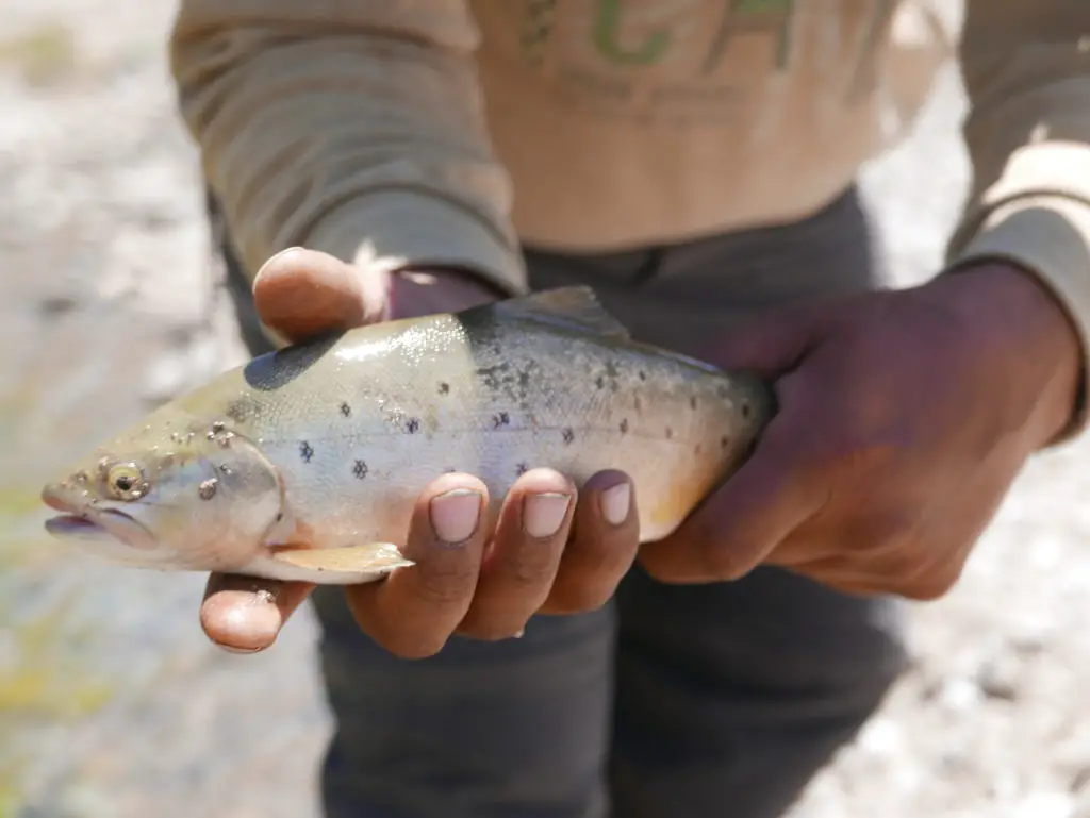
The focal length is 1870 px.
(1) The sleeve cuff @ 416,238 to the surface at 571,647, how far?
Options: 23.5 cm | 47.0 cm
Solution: 23.5 cm
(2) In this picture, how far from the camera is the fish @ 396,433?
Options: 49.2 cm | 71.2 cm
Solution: 71.2 cm
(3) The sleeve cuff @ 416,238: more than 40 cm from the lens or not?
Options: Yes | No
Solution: Yes
